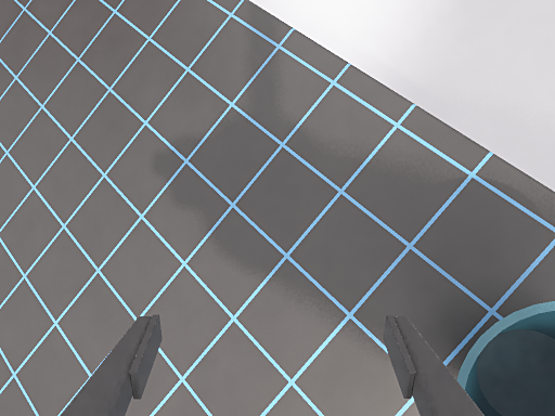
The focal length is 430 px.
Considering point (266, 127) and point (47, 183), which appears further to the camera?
point (47, 183)

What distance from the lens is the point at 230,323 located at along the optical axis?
11.76 inches

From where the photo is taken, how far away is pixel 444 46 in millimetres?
962

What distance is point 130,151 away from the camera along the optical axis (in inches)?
14.31

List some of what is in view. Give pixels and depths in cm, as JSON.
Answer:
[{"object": "cup", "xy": [514, 365], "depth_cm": 23.1}]

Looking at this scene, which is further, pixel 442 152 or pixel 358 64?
pixel 358 64

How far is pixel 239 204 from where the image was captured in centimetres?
31.6

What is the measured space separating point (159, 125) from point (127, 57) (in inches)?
3.25

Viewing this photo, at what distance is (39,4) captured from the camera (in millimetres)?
449

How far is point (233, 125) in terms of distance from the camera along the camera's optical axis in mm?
332

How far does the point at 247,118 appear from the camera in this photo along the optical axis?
32.9cm

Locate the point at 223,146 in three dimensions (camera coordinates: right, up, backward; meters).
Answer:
(-0.042, 0.048, -0.331)

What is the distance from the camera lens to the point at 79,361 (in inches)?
13.27

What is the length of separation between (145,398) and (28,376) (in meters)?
0.12

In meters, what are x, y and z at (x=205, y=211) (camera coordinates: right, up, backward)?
(-0.055, -0.003, -0.325)

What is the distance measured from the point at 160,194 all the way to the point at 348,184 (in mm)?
152

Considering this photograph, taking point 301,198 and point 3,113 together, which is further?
point 3,113

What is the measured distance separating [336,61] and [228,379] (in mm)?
239
